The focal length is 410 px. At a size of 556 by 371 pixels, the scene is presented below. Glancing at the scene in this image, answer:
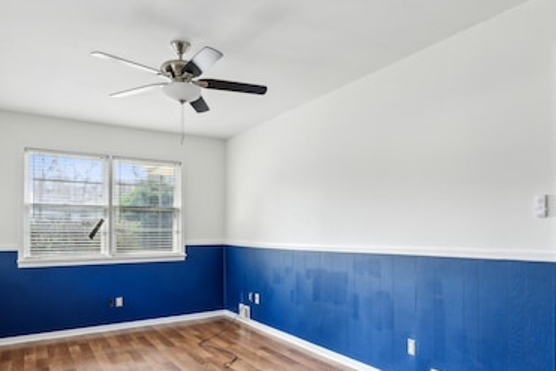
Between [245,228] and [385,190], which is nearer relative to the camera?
[385,190]

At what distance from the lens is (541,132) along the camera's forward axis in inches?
99.0

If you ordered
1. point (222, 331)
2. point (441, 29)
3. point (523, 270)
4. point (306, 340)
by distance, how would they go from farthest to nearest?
point (222, 331), point (306, 340), point (441, 29), point (523, 270)

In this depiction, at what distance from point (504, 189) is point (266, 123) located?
3.36m

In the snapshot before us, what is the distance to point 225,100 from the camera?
15.2 ft

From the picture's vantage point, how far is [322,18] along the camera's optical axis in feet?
9.53

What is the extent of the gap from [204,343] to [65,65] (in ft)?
10.4

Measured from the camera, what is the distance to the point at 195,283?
595cm

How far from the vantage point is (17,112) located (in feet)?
16.8

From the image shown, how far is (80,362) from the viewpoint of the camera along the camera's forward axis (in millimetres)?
4023

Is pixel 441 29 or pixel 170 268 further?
pixel 170 268

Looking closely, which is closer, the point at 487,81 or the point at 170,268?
the point at 487,81

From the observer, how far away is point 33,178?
5121 mm

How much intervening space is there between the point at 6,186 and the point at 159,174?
5.93 feet

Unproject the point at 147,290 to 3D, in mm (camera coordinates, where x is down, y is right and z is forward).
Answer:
(1474, -1778, 5590)

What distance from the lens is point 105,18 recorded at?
2.93 m

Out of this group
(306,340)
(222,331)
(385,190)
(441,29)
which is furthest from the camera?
(222,331)

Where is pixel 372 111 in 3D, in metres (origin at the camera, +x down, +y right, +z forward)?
(-0.66, 0.87, 3.81)

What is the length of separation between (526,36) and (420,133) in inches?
37.5

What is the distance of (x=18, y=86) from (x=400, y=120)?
366cm

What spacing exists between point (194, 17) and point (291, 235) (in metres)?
2.71

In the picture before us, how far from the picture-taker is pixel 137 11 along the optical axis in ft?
9.31

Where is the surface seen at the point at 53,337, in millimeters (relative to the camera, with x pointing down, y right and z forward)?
(1880, -2739, 4962)
